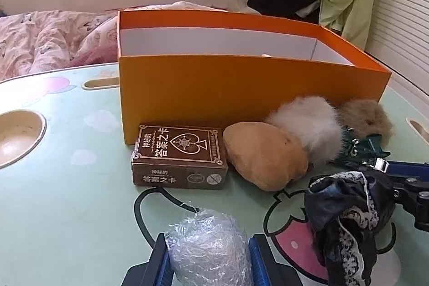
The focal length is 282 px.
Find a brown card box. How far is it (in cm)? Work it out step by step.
Pixel: (179, 157)
Opposite edges: (132, 154), (226, 159)
Apparent size = √((226 − 132)² + (159 − 154)²) = 94 px
Actual size ≈ 5.5 cm
Depth = focal length × actual size / apparent size = 282 × 5.5 / 94 = 16.5 cm
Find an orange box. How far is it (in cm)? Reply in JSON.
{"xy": [248, 79], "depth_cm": 17.8}
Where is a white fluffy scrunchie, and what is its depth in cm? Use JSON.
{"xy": [307, 125], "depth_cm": 18.2}
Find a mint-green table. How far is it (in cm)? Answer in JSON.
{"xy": [29, 231], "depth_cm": 13.3}
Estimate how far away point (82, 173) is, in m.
0.170
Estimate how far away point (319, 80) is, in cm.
19.5
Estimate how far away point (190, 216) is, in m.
0.157
